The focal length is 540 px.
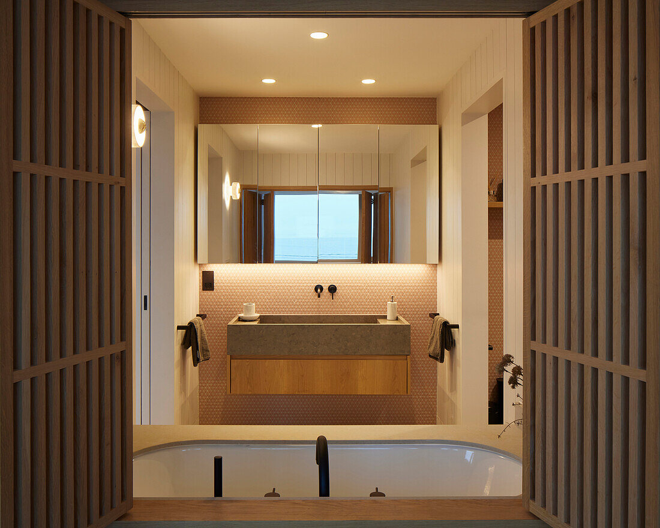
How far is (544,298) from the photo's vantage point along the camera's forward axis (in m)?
1.49

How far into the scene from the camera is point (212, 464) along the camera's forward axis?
195 cm

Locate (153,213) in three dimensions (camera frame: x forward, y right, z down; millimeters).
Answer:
(3324, -1081, -311)

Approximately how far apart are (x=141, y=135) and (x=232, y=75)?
1194 mm

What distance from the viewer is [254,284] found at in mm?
4227

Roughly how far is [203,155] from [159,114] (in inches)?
23.4

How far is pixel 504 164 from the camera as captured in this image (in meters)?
2.58

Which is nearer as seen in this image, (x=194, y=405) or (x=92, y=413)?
(x=92, y=413)

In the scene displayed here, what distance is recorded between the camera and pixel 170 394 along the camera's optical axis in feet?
11.1

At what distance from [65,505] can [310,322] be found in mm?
2922

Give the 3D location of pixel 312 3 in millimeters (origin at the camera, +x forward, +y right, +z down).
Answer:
(1533, -48, -736)

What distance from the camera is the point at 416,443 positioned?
1.99 metres

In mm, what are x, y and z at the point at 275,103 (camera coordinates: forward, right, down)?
(4125, -418, -1222)

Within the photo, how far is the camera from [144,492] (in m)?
1.90

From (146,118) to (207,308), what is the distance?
4.95ft

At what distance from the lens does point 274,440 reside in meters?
1.98

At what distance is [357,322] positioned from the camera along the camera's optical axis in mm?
4164

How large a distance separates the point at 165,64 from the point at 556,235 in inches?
101

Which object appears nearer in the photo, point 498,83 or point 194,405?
point 498,83

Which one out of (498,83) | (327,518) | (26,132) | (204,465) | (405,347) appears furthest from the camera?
(405,347)

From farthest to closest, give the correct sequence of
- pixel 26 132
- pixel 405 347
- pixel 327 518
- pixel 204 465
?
pixel 405 347
pixel 204 465
pixel 327 518
pixel 26 132

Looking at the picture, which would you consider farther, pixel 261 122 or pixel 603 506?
pixel 261 122

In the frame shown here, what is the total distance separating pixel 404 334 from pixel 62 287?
268cm
